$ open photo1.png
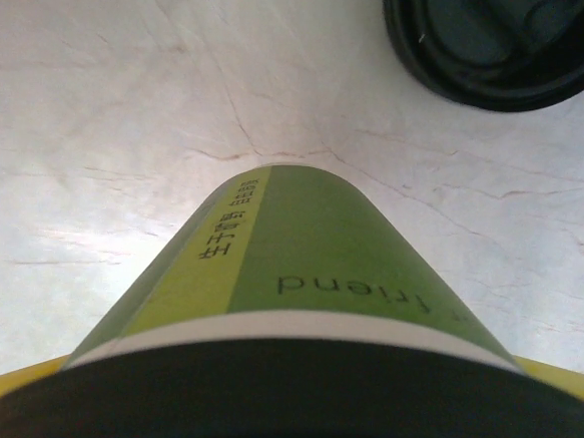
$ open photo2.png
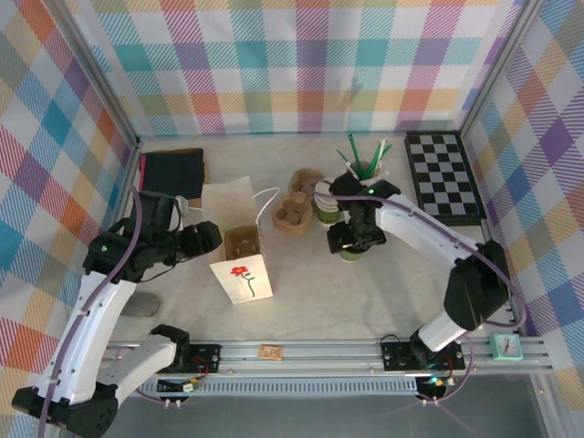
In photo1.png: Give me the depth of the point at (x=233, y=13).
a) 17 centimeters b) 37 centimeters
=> a
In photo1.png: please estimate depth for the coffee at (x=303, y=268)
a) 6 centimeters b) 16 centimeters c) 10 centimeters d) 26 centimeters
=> a
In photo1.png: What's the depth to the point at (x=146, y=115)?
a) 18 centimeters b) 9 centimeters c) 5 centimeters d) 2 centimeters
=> a
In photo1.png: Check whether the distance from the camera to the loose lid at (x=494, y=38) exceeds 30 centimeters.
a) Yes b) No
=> b
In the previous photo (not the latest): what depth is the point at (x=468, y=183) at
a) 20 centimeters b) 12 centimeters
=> a
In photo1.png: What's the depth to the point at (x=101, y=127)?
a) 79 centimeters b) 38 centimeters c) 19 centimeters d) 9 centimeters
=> c
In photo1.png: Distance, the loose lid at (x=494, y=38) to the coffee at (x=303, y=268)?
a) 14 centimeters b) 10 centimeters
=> a
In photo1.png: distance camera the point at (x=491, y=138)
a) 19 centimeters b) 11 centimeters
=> a
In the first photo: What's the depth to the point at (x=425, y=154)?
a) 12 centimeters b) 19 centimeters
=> b
